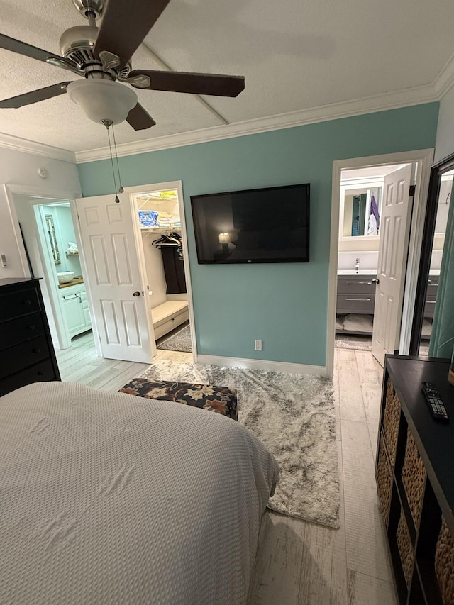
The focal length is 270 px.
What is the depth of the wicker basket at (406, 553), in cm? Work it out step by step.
Opposite edges: (401, 511), (408, 587)
Actual span across the view ≈ 31.9 cm
Apparent span = √((408 - 401)² + (587 - 511)²) = 76 px
Depth = focal length × actual span / apparent span = 270 × 31.9 / 76 = 113.3 cm
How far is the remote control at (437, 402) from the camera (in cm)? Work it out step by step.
Opposite edges: (426, 382), (443, 422)
Actual span across the view ≈ 17.6 cm
Apparent span = √((443 - 426)² + (422 - 382)²) = 43 px
Depth = focal length × actual span / apparent span = 270 × 17.6 / 43 = 110.5 cm
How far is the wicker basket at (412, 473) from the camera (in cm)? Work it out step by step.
Opposite edges: (408, 429), (417, 529)
Actual span across the view ≈ 39.5 cm
Apparent span = √((417 - 408)² + (529 - 429)²) = 100 px
Depth = focal length × actual span / apparent span = 270 × 39.5 / 100 = 106.7 cm
